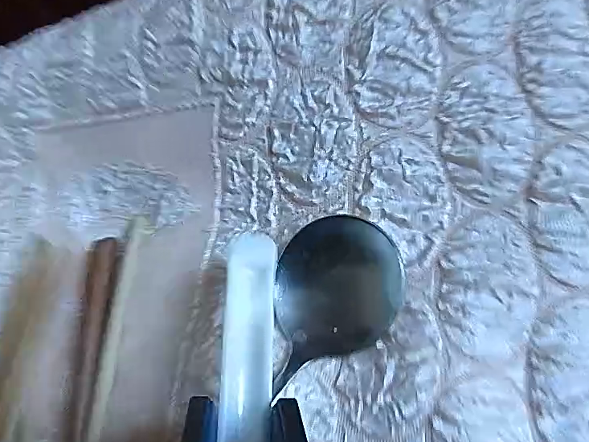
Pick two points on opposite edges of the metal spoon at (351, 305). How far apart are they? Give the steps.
True size ≈ 3.7 cm
Edge pixels: (274, 304), (400, 306)
Size in pixels = sqrt((400 - 274)^2 + (306 - 304)^2) = 126 px
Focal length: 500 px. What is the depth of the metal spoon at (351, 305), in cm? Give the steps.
Depth = focal length * true size / size in pixels = 500 * 3.7 / 126 = 14.7 cm
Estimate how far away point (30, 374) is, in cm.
18.4
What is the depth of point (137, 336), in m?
0.171
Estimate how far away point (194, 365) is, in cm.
15.8
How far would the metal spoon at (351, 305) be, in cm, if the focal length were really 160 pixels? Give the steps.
Depth = focal length * true size / size in pixels = 160 * 3.7 / 126 = 4.7 cm
